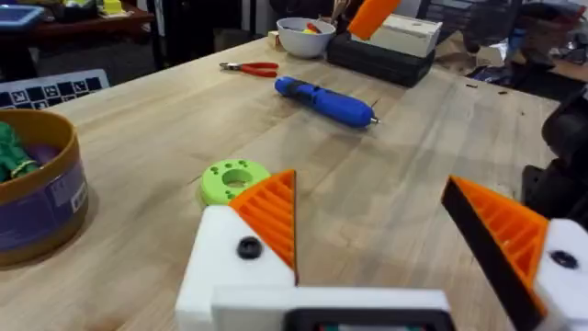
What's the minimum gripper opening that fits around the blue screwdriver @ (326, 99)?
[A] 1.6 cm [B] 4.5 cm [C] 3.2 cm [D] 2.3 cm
B

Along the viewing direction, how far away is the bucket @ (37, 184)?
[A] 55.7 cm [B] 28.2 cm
B

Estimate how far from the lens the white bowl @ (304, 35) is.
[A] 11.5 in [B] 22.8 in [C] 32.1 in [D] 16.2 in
C

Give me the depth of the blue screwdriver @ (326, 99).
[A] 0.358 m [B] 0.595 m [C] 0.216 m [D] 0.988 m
B

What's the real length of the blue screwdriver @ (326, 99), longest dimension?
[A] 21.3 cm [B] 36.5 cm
A

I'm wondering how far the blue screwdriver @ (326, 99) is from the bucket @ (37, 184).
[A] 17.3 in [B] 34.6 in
A

